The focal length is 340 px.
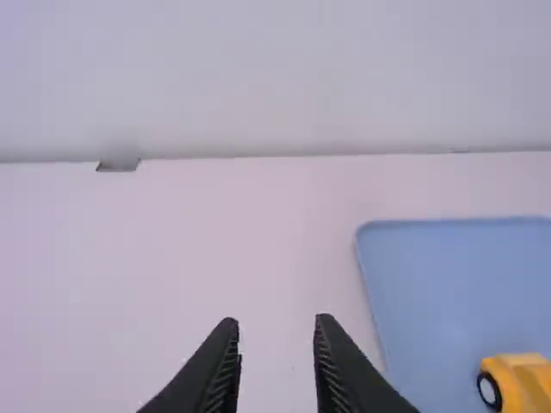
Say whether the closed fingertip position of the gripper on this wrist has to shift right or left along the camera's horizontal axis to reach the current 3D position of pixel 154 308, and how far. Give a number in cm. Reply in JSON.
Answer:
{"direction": "left", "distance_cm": 12.8}

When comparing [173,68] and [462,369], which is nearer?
[462,369]

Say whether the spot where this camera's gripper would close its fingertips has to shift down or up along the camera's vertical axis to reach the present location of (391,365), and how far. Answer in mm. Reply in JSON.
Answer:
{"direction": "down", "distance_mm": 105}

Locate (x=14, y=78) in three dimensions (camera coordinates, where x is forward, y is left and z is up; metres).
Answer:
(0.485, 0.380, 0.191)

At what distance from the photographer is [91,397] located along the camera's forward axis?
0.938 ft

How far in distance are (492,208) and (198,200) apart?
1.344 feet

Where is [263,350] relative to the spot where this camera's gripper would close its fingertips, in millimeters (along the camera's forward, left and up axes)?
(223, 13, -97)

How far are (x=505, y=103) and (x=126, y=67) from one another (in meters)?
0.577

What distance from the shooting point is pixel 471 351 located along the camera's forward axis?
31.2cm

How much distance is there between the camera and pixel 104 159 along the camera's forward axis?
0.576m

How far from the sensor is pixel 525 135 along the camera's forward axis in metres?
0.563

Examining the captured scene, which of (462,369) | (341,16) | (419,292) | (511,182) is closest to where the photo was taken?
(462,369)

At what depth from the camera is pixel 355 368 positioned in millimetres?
64

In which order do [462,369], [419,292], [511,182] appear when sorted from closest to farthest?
[462,369], [419,292], [511,182]

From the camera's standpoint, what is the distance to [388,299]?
35.2 cm

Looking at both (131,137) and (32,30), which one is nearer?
(32,30)

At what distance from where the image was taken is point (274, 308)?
0.350 meters

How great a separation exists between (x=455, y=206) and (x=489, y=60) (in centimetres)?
21.8

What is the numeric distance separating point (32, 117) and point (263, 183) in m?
0.379

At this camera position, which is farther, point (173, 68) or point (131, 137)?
point (131, 137)

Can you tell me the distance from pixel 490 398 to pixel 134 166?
541 millimetres

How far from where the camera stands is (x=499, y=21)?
448mm

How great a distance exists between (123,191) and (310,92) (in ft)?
1.031

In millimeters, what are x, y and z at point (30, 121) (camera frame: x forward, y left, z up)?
(527, 388, 140)

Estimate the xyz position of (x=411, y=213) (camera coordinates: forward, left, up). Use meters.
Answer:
(0.457, -0.183, -0.004)

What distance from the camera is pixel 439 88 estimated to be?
0.507 meters

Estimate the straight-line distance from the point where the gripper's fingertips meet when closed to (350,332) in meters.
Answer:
0.261
